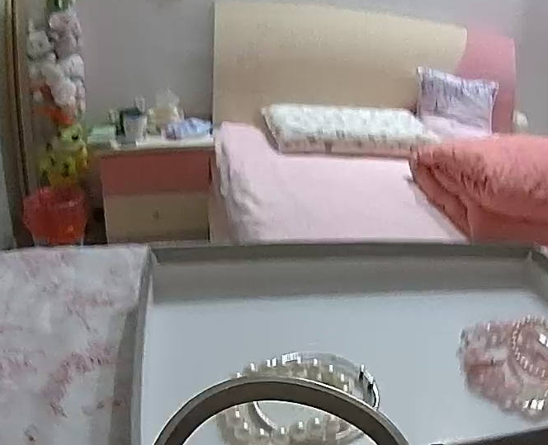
Relative to the camera, is the spot at 220,188 farther off than the spot at 13,367?
yes
the spot at 354,218 further than 60 cm from cam
yes
Please report the distance between the lens and the spot at 380,290.
37.9 cm
The spot at 12,263 vs the spot at 291,170, which is nearer the lens?
the spot at 12,263
